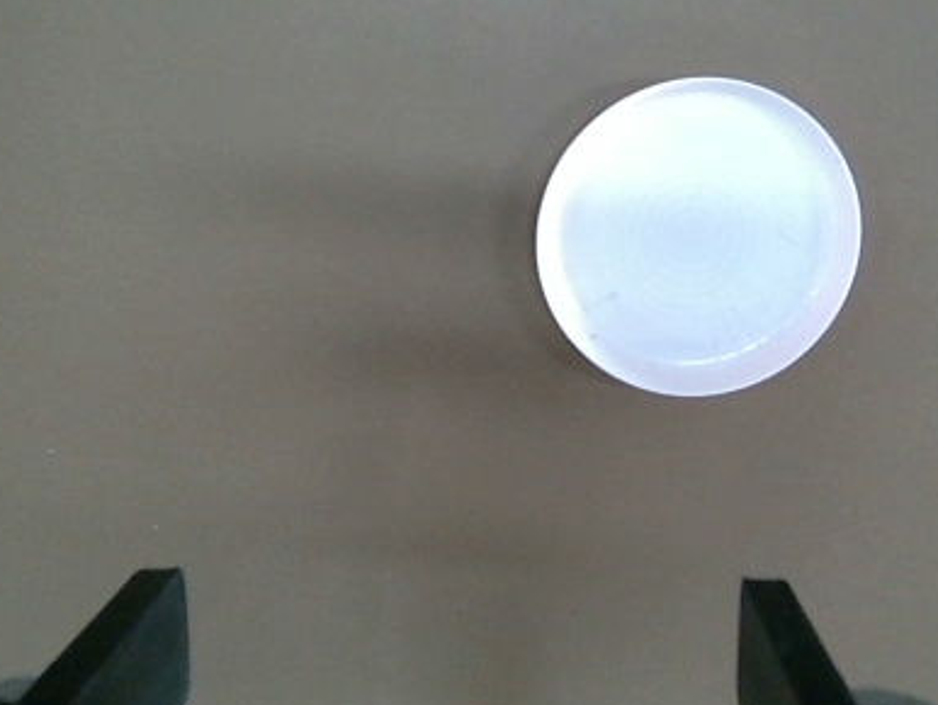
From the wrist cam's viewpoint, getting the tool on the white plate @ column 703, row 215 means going up.
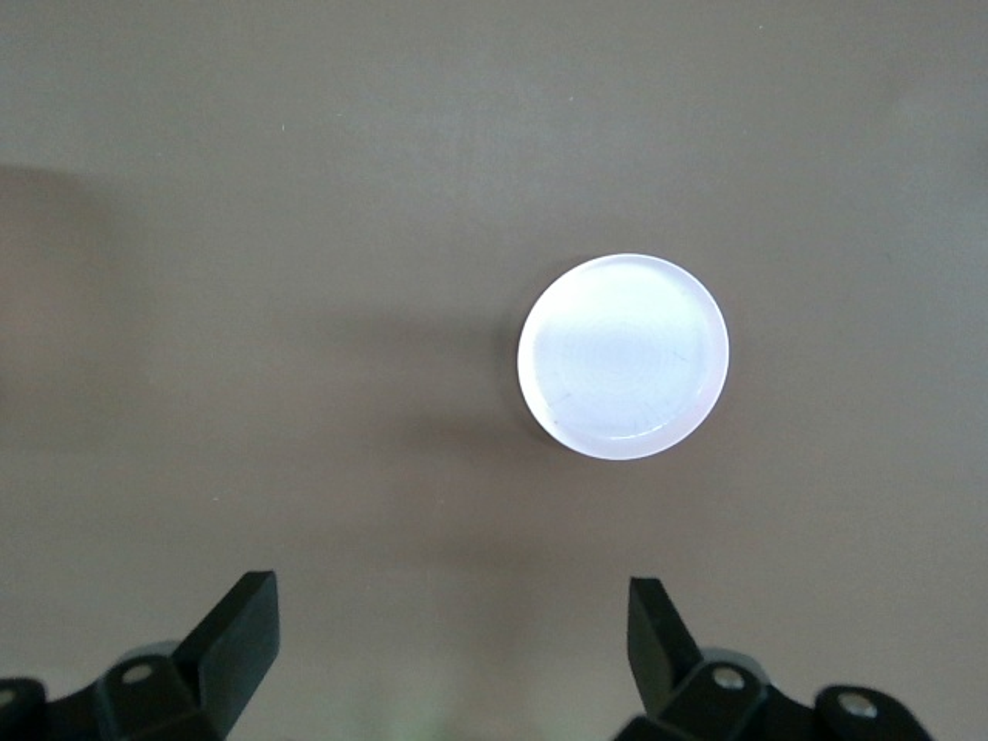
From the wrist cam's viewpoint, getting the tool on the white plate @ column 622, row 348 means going up.
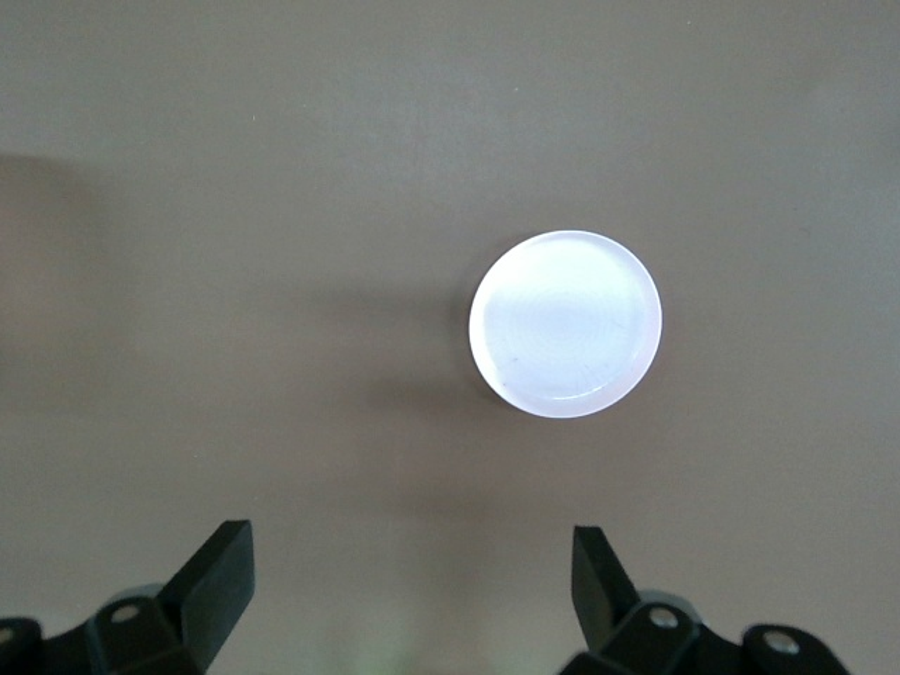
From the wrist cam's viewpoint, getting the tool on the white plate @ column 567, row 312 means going up.
